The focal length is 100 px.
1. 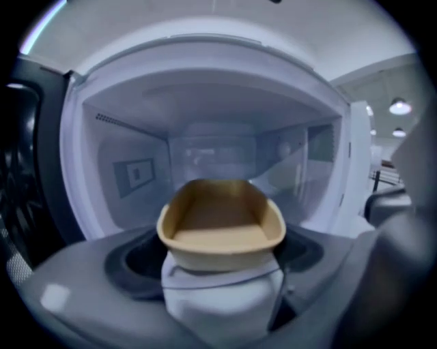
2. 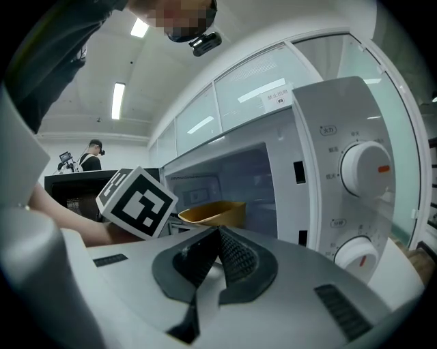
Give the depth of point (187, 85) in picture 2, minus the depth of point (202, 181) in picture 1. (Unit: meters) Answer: 1.433 m.
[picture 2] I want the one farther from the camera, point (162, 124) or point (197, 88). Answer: Point (162, 124).
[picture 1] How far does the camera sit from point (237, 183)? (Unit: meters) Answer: Around 0.159 m.
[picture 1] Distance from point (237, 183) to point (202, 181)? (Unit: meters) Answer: Around 0.056 m.
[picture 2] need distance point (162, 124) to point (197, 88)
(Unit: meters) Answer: Around 1.370 m.
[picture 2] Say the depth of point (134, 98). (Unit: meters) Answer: Around 1.986 m.
